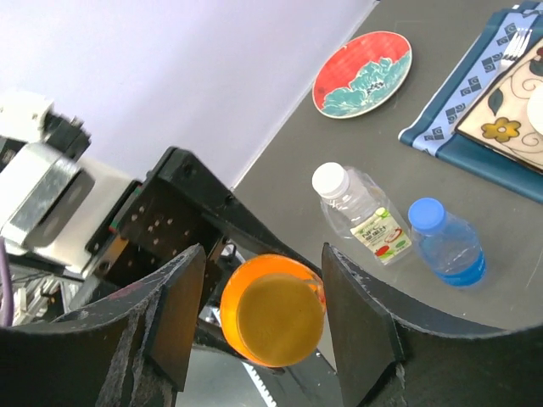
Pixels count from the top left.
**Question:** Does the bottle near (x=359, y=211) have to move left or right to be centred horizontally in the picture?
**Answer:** Left.

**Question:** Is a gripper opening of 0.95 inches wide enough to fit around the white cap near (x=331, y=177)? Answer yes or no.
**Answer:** No.

